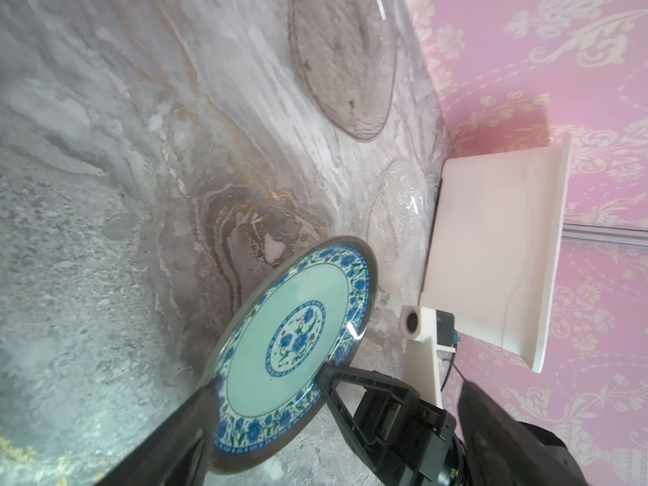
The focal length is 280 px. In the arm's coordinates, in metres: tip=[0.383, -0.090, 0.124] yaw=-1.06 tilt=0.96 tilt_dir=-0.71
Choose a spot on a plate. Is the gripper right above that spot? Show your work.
Plate: pixel (299, 324)
Spot straight below the gripper: (231, 341)
Error right in the image ≈ 0.059 m
Error up in the image ≈ -0.019 m (measured in the arm's xy plane; from this camera angle, the point appears above the landing spot)
Image right, in the arm's axes = (cos(yaw), sin(yaw)) = (cos(-1.06), sin(-1.06)) = (0.489, -0.872)
Image up, in the arm's axes = (-sin(yaw), cos(yaw)) = (0.872, 0.489)
Move = error right × image right + error up × image up = 0.059 × (0.489, -0.872) + (-0.019) × (0.872, 0.489) = (0.012, -0.061) m
New position = tip + move = (0.383, -0.090) + (0.012, -0.061) = (0.395, -0.151) m
Length of the move = √(0.012² + (-0.061)²) = 0.062 m
Lined up (within 0.02 m)? 0.062 ≥ 0.02, so no
